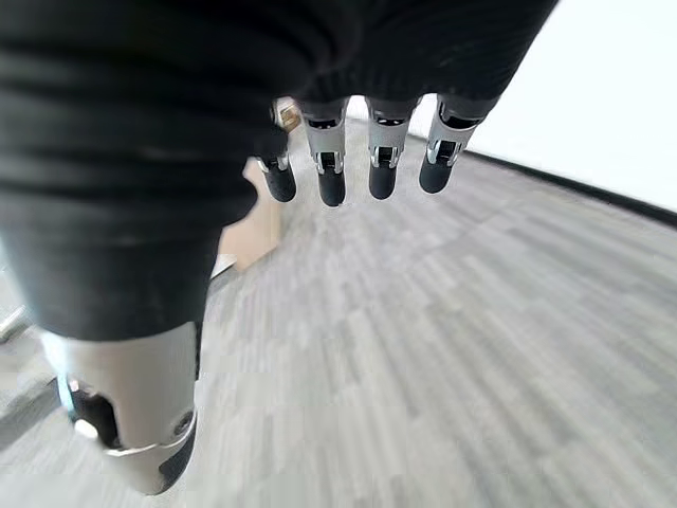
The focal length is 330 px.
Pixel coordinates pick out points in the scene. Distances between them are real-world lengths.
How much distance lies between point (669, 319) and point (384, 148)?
86.2 centimetres

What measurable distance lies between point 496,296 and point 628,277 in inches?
10.73

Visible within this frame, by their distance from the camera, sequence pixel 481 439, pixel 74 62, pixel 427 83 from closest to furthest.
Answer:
pixel 74 62
pixel 427 83
pixel 481 439

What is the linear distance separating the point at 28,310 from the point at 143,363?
0.031 m

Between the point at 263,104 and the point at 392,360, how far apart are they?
93.9cm

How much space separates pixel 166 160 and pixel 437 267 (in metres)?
1.114

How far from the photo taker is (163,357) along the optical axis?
3.82 inches

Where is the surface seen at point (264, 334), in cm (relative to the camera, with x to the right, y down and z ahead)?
(-23.4, 27.2, 136.6)

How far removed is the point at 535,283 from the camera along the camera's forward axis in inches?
33.70

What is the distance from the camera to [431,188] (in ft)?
0.525

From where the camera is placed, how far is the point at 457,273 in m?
1.018

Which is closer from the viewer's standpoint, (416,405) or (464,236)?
(416,405)

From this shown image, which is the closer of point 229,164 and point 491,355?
point 229,164

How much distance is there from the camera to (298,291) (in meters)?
1.458

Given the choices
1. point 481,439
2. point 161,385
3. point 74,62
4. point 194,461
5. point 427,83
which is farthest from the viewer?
point 194,461

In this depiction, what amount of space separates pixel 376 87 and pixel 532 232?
3.564 feet

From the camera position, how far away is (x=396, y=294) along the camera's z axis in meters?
1.099

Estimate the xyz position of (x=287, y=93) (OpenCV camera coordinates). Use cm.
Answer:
(-0.6, -2.8, 5.3)

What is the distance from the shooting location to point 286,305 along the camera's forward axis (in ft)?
4.720

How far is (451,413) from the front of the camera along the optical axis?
2.458 ft

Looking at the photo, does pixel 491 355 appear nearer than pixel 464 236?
Yes

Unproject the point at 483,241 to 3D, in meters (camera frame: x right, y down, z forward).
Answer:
(0.511, -0.085, 1.049)

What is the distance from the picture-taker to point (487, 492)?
623mm
